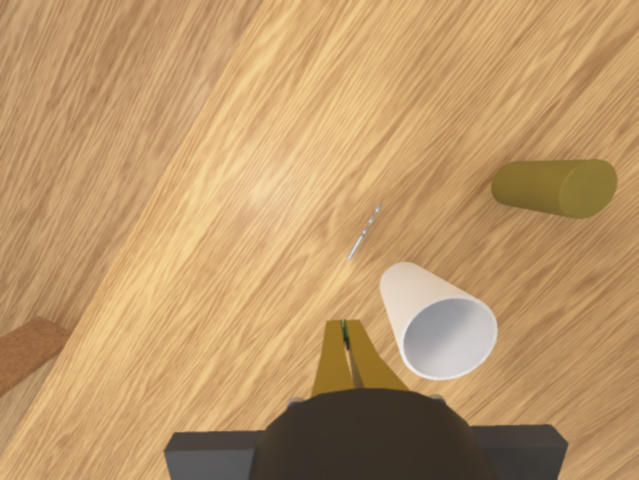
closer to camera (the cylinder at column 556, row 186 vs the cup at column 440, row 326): the cylinder
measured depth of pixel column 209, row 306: 32.4 centimeters
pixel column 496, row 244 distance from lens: 32.0 centimeters
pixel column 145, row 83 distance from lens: 103.9 centimeters
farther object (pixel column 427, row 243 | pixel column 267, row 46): pixel column 427, row 243
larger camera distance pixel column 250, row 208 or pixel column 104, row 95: pixel column 104, row 95
